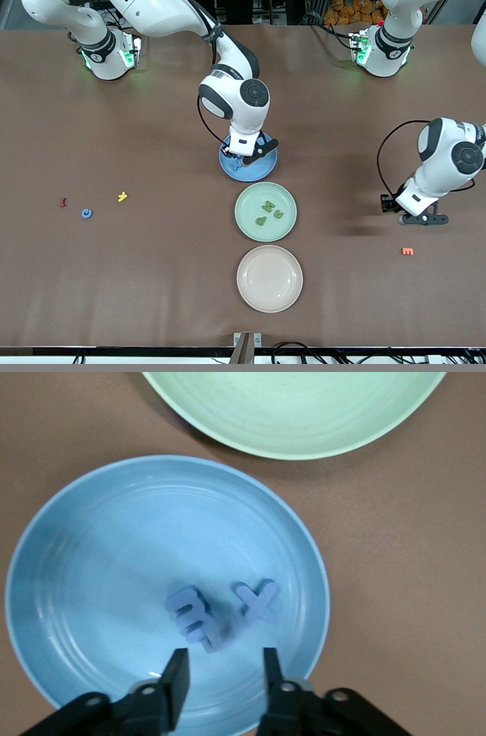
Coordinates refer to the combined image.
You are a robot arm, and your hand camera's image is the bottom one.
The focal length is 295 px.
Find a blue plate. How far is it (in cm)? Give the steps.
Pixel: (92, 546)
Opposite edges: (13, 554), (326, 631)
Apparent size = √((326 − 13)² + (631 − 554)²) = 322 px
True size ≈ 20.4 cm
Distance = focal length × true size ÷ apparent size = 295 × 20.4 ÷ 322 = 18.7 cm
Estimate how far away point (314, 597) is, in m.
0.21
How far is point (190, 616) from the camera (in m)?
0.21
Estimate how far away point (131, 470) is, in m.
0.17
